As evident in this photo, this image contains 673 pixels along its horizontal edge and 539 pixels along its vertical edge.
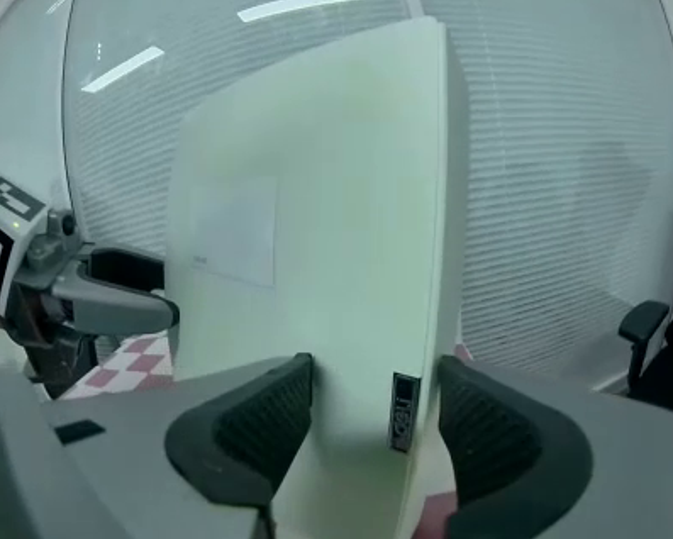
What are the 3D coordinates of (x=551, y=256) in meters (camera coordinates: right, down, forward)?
(0.593, -0.017, 0.568)

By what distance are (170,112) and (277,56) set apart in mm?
303

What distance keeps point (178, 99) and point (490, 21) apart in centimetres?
80.5

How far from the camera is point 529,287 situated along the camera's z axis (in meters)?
0.602

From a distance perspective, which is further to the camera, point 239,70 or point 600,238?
point 600,238

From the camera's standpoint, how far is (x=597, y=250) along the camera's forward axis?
548 millimetres

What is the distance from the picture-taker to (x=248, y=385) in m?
0.087

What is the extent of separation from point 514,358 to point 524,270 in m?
0.298

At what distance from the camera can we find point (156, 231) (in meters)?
0.632

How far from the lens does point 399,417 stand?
0.099 meters

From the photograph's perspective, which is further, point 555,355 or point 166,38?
point 555,355

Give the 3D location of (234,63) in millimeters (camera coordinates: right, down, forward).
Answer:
(-257, -468, 475)

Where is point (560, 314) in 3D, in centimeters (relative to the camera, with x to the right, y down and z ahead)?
(68.0, 16.6, 62.4)

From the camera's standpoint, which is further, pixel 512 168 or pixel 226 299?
pixel 512 168

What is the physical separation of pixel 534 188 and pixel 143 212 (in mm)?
1040

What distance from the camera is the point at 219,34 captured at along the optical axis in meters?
0.449

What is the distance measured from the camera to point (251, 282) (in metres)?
0.133

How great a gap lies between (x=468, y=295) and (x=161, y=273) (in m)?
0.645

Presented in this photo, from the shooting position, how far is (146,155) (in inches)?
22.23

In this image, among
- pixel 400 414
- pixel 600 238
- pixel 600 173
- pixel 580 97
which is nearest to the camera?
pixel 400 414

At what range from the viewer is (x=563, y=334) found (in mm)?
647

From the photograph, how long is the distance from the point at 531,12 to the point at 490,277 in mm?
740

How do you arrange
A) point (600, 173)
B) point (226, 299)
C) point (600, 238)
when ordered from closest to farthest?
point (226, 299) → point (600, 173) → point (600, 238)
